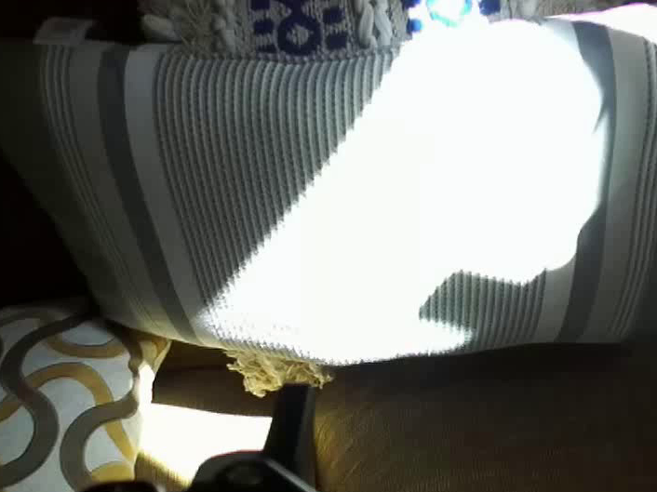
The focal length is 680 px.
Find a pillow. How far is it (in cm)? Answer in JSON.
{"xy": [420, 198], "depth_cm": 54.4}
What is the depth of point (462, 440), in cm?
76.2
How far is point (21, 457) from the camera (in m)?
0.634
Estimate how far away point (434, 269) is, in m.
0.578
